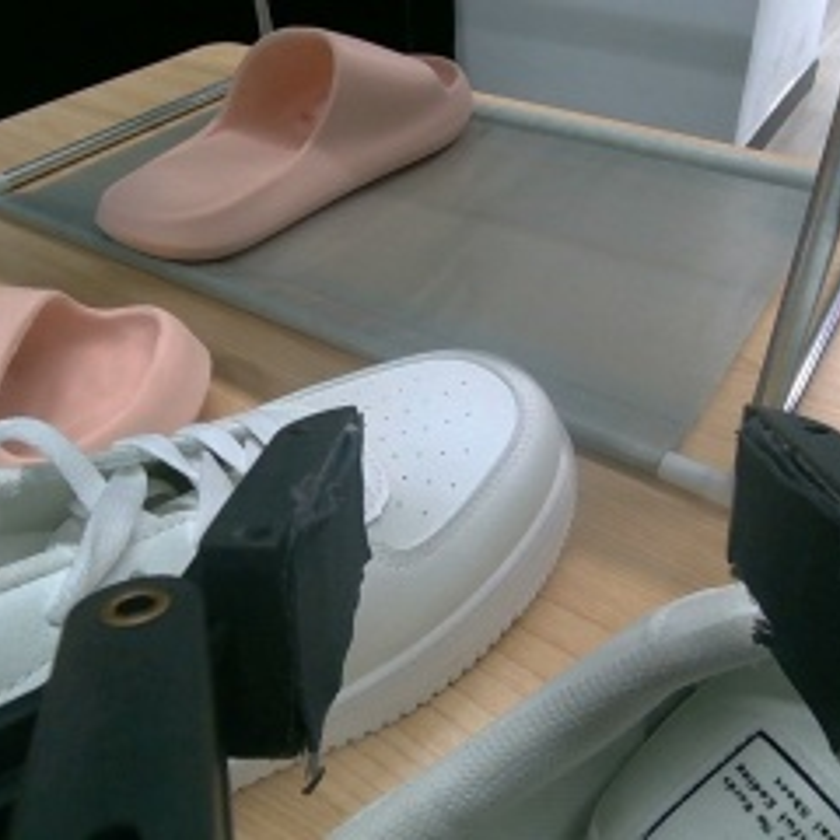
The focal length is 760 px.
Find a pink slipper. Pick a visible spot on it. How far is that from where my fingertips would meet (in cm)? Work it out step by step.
Where the fingertips would meet: pixel (545, 463), depth ~ 11.2 cm
Pink slipper: pixel (341, 110), depth ~ 41.5 cm
Forward = object depth - fingertip depth = 41.5 - 11.2 = 30.3 cm
Right of the fingertips ~ -8.7 cm
Down from the fingertips ~ -17.5 cm
Distance = sqrt(forward**2 + right**2 + down**2) = sqrt(30.3**2 + (-8.7)**2 + (-17.5)**2) = 36.1 cm
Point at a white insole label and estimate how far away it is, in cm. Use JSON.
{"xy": [757, 799], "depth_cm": 14.0}
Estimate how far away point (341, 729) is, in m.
0.20
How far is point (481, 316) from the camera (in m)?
0.35
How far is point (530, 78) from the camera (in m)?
1.85
